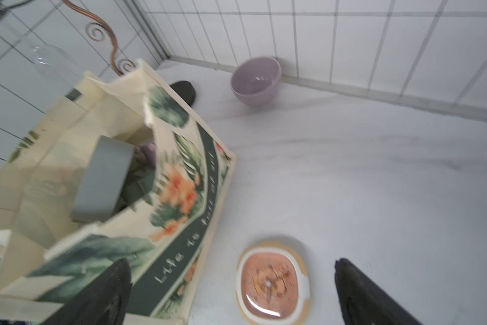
The peach dish located at column 271, row 282 right of the gripper?
A: No
B: Yes
Answer:
B
Vertical offset of the peach dish located at column 271, row 282 w.r.t. gripper axis, gripper frame.
A: 7 inches up
B: 7 inches down
Answer:
B
Report the distance the peach dish located at column 271, row 282 lies ahead of the fingertips along the gripper's heading.
A: 5 inches
B: 3 inches
C: 2 inches
D: 7 inches
Answer:
A
